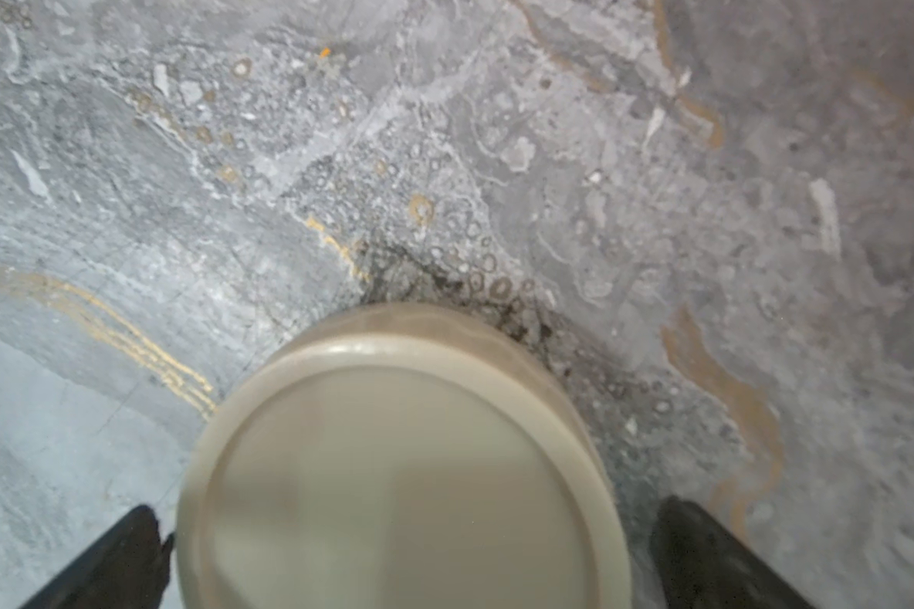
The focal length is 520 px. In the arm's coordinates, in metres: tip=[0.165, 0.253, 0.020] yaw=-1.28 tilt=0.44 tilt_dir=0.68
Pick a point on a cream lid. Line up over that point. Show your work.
Cream lid: pixel (403, 520)
Spot straight below the gripper: (422, 536)
Error right in the picture ≈ -0.001 m
Error up in the picture ≈ 0.010 m
Picture right, in the arm's axes = (cos(yaw), sin(yaw)) = (cos(-1.28), sin(-1.28)) = (0.287, -0.958)
Picture up, in the arm's axes = (-sin(yaw), cos(yaw)) = (0.958, 0.287)
Move = error right · picture right + error up · picture up = -0.001 · (0.287, -0.958) + 0.010 · (0.958, 0.287) = (0.009, 0.004) m
Goal = tip + move = (0.165, 0.253) + (0.009, 0.004) = (0.174, 0.257) m
Length of the move = √(0.009² + 0.004²) = 0.010 m
Lined up before moving (within 0.02 m)? 0.010 < 0.02, so yes
